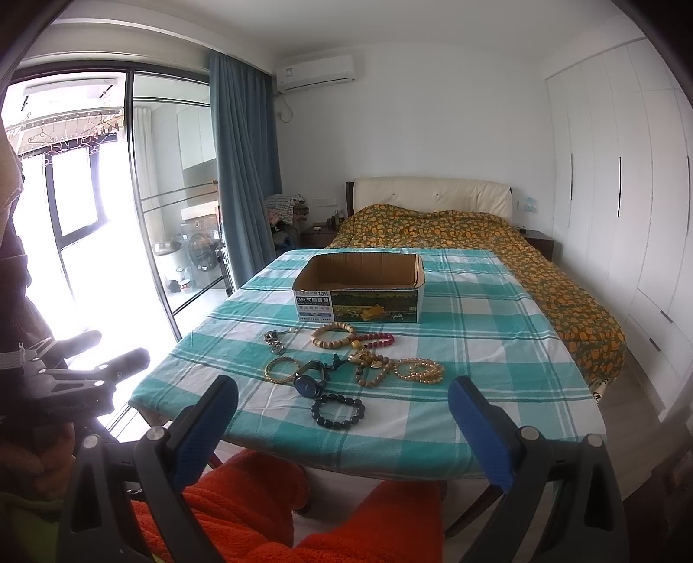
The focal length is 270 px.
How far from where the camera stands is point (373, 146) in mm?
2419

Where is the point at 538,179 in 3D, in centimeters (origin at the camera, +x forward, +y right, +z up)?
(209.4, 214.5, 130.6)

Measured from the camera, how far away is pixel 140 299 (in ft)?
5.584

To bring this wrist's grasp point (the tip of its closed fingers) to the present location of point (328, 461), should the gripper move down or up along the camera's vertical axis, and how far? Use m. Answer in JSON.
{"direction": "down", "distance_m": 0.182}

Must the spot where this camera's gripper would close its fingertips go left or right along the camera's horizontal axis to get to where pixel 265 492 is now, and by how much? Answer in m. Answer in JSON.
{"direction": "left", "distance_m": 0.126}

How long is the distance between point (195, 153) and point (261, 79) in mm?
1106

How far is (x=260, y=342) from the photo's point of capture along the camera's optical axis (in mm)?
551

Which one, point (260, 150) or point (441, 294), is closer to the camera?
point (441, 294)

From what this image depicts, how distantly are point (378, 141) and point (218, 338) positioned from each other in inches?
101.66

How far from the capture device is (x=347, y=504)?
29.13 inches

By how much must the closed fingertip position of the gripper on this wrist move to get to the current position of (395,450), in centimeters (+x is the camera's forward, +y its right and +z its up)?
(17.3, 6.9, -16.0)

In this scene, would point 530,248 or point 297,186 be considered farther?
point 297,186

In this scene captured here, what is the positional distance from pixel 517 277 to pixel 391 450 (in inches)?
56.96

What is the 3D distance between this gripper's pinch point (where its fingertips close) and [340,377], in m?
0.328

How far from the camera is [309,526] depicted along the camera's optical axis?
66.1 centimetres

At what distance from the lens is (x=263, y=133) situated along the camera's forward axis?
2.330 m

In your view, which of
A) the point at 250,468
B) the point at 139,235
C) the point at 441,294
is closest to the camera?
the point at 250,468

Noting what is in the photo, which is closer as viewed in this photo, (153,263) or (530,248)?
(153,263)

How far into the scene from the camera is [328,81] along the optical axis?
2048 millimetres

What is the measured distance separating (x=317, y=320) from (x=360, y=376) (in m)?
0.214

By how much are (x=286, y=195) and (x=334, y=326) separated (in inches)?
102.06

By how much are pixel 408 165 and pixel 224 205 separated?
1824 millimetres

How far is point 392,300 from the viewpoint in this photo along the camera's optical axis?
548 mm

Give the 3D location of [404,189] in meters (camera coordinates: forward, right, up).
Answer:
(2.412, 0.622, 1.078)

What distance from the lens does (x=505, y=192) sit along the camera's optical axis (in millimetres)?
2160

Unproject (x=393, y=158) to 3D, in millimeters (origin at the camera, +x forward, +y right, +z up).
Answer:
(2434, 536, 1457)

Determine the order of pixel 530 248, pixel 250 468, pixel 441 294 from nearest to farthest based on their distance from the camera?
pixel 250 468
pixel 441 294
pixel 530 248
